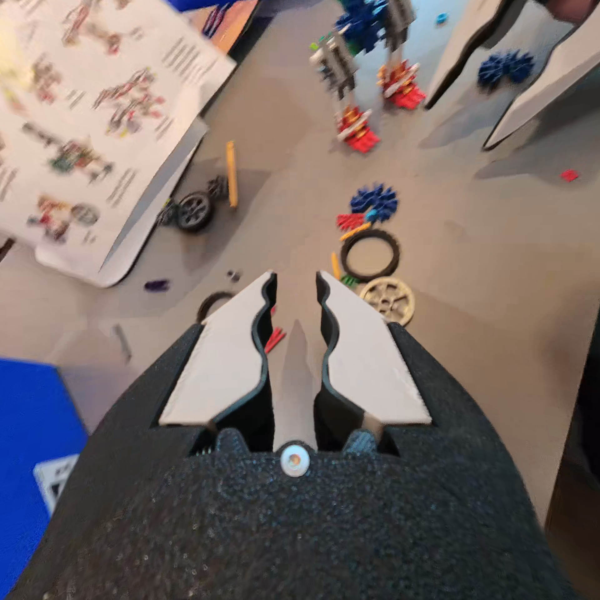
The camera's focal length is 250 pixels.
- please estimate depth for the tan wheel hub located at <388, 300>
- 18.0 cm
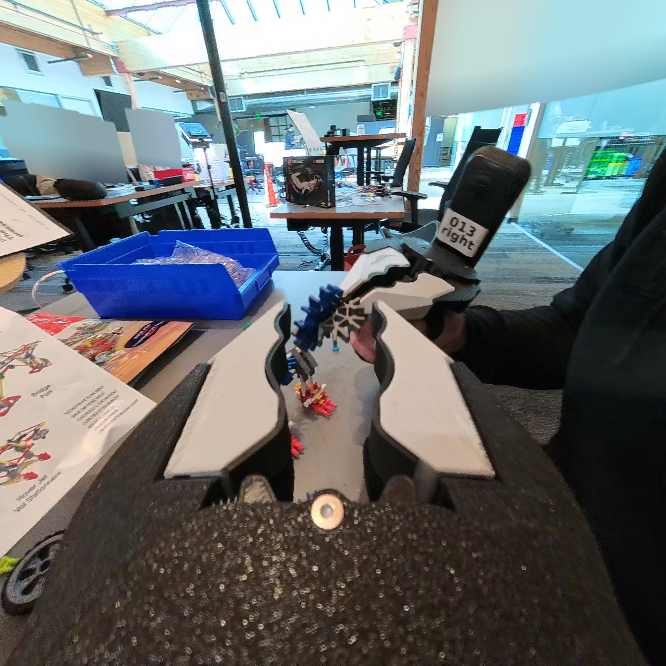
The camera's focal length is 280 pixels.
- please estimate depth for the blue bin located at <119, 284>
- 44.7 cm
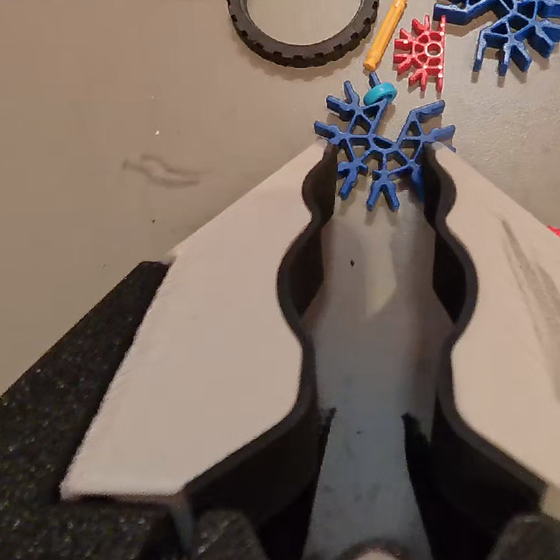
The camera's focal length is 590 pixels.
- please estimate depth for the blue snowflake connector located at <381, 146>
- 15.6 cm
